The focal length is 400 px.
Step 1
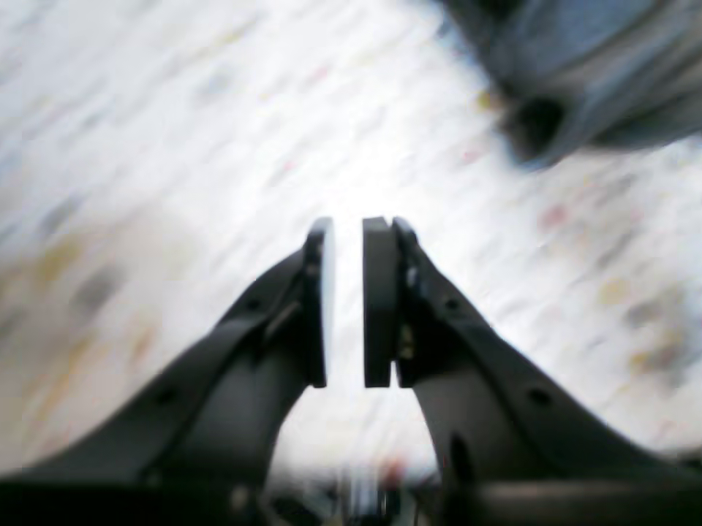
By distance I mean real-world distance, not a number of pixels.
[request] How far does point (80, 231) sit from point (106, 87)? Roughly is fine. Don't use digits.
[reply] Eight centimetres
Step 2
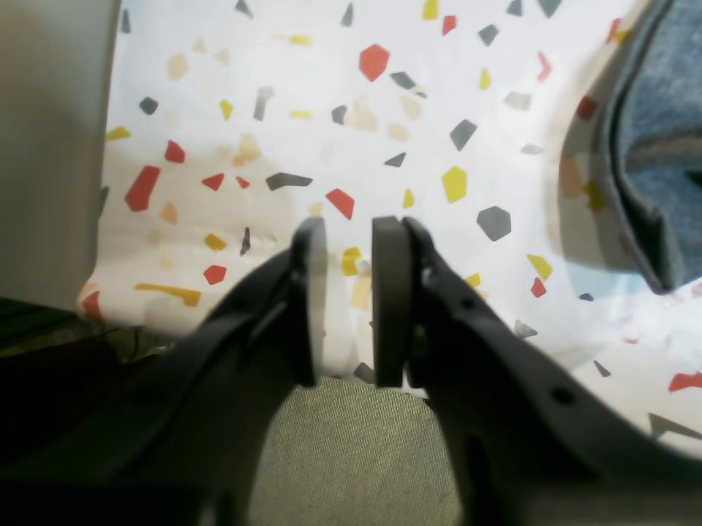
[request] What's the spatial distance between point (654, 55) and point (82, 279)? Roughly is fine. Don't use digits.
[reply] Twenty-six centimetres
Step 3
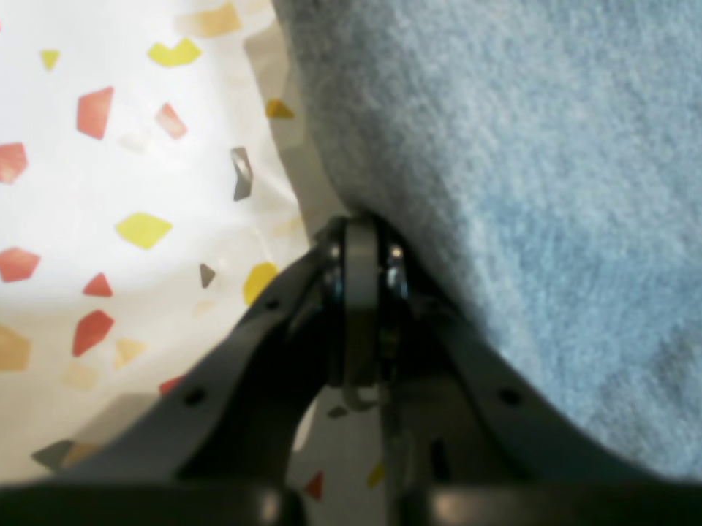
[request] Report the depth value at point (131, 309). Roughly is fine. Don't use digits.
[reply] Twelve centimetres
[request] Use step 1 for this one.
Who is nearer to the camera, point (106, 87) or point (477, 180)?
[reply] Point (106, 87)
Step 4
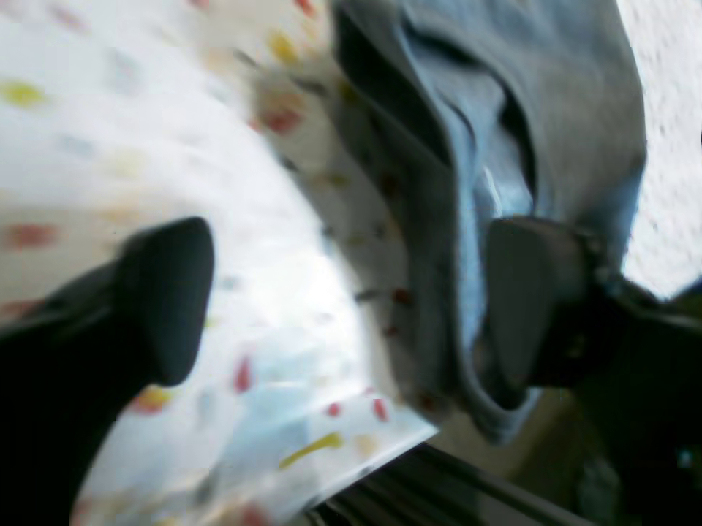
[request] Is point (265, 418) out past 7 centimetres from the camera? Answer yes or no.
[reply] Yes
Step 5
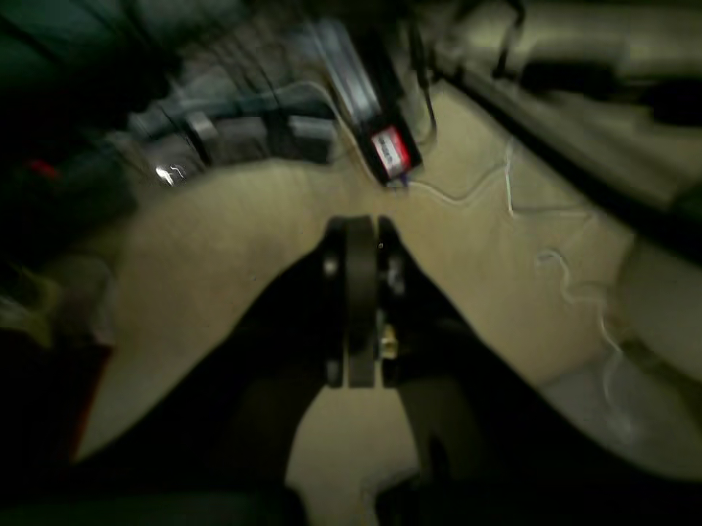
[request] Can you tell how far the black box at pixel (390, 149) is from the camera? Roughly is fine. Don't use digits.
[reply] Seventy-nine centimetres
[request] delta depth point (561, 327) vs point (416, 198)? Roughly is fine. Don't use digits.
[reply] Thirty-six centimetres
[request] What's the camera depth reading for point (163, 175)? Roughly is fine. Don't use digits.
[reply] Seventy-seven centimetres
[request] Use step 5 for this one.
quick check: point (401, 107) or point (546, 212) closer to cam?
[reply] Point (401, 107)
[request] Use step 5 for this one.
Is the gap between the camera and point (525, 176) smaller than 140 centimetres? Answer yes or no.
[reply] Yes
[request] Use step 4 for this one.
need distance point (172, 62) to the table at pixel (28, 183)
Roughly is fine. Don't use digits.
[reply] Seven centimetres
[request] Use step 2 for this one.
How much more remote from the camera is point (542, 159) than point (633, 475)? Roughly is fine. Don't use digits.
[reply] Eleven centimetres
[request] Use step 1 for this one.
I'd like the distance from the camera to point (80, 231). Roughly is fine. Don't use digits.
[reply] Nineteen centimetres
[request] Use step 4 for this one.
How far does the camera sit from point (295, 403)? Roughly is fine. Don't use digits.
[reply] Seventeen centimetres
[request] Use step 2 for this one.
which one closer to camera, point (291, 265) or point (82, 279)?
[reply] Point (291, 265)
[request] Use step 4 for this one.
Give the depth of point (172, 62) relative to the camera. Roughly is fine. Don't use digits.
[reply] Fifteen centimetres
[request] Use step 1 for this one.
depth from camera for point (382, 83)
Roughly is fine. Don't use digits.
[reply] Twenty-four centimetres
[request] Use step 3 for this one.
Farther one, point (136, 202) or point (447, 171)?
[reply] Point (136, 202)
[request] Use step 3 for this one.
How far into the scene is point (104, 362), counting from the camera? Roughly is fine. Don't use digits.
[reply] Twelve centimetres
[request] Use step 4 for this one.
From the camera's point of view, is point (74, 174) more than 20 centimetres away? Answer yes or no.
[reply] No
